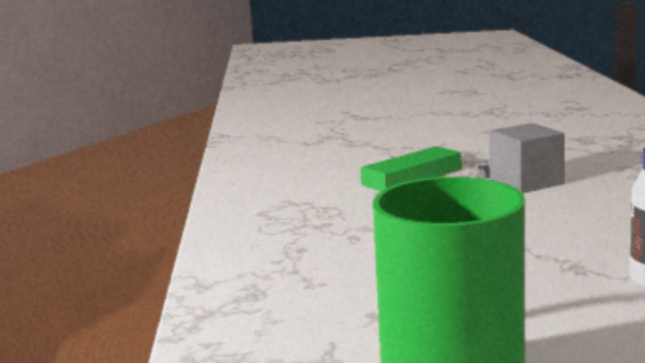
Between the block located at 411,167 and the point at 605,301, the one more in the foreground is the point at 605,301.
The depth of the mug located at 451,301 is 43 cm.
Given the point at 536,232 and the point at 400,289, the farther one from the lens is the point at 536,232.
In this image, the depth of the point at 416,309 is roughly 44 cm.
